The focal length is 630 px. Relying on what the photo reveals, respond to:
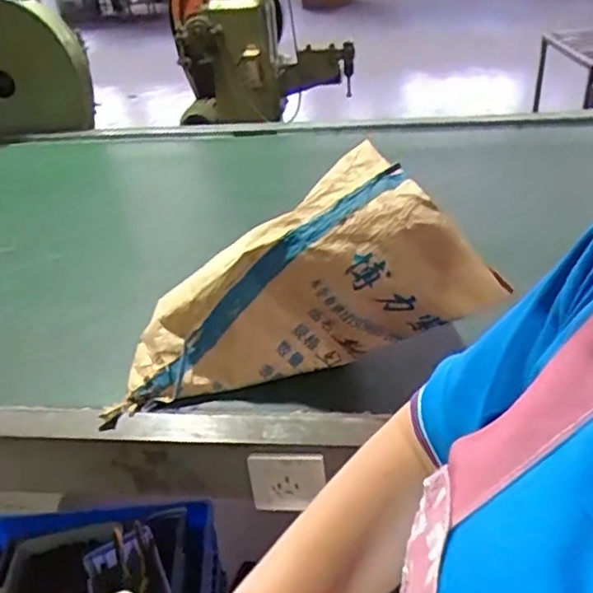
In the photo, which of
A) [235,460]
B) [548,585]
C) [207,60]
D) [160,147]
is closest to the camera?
[548,585]

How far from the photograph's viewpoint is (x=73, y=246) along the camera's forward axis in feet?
4.274

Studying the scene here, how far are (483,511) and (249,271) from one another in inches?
24.08

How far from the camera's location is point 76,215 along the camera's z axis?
1.337 meters

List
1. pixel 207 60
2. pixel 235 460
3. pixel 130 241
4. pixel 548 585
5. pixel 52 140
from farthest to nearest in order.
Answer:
pixel 207 60 > pixel 52 140 > pixel 130 241 > pixel 235 460 > pixel 548 585

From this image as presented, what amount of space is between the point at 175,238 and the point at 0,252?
0.422 m

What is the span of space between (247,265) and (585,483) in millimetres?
640

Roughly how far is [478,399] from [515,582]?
0.509ft

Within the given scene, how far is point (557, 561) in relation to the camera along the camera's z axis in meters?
0.198

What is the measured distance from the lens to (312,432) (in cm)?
74.6

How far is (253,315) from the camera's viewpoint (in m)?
0.814

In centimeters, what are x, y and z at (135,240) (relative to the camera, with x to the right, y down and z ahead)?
(-37.5, -13.1, 147.7)

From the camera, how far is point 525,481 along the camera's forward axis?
8.84 inches

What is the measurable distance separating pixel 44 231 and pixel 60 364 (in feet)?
1.328

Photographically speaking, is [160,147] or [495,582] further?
[160,147]

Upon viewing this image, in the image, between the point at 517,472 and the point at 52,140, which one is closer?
the point at 517,472

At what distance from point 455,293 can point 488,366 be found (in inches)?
14.98

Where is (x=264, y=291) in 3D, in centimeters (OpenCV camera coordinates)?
(-4.0, -0.7, 80.2)

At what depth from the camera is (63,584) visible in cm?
151.5

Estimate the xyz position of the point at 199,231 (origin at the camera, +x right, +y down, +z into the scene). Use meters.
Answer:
(-0.247, -0.165, 1.617)

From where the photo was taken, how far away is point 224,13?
7.681ft

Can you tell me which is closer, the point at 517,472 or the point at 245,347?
the point at 517,472

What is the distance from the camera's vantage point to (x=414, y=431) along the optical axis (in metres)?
0.415
